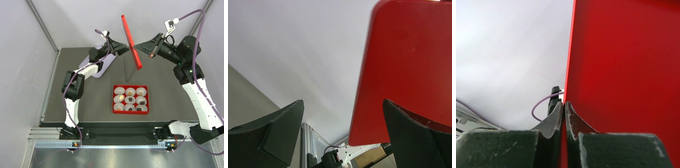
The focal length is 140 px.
pixel <308, 38> vs pixel <325, 145> nearer: pixel <308, 38>
est. distance pixel <337, 47> to pixel <325, 145>: 63.7 cm
pixel <248, 13> depth (from camera): 54.3 cm
pixel <337, 47> vs pixel <445, 58> depth delta: 54.0 cm
pixel <312, 19> camera range: 60.7 cm
pixel <248, 13>–pixel <312, 19> distance: 25.3 cm
